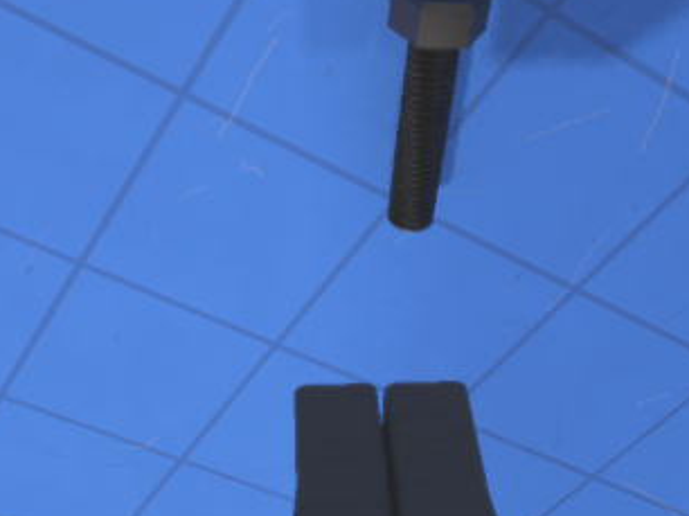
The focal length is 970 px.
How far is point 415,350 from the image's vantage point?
19.1 centimetres

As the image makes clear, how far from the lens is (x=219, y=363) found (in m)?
0.19

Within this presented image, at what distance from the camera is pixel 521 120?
6.23 inches

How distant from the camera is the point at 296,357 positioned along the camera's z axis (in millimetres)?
191

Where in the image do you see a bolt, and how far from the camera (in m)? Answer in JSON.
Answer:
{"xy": [435, 39], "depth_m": 0.134}

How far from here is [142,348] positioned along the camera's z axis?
188 mm
